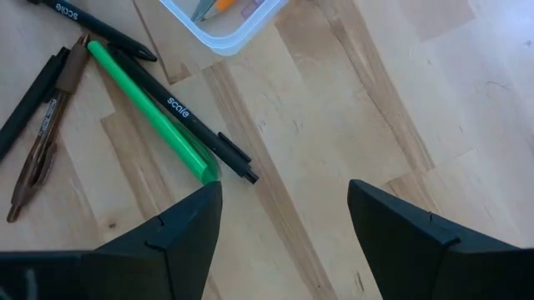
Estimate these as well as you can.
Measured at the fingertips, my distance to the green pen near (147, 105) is 13.2 cm.
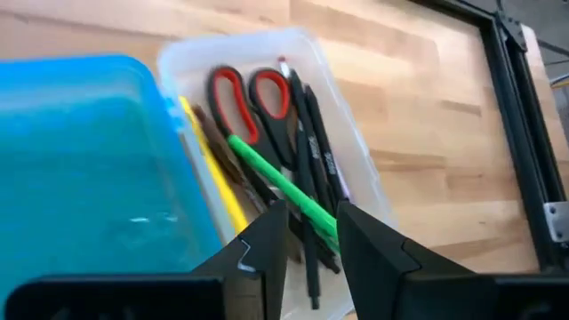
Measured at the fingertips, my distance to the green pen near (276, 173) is 10.3 cm.
